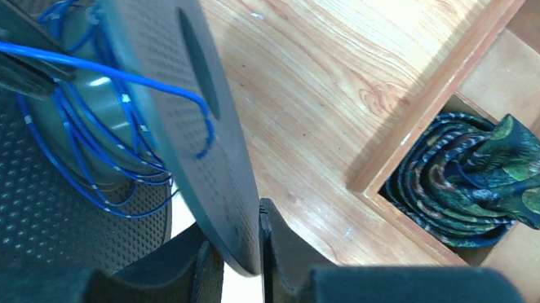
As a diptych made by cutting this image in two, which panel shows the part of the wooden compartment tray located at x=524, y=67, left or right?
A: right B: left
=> A
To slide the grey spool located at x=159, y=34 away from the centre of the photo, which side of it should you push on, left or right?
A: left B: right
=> B
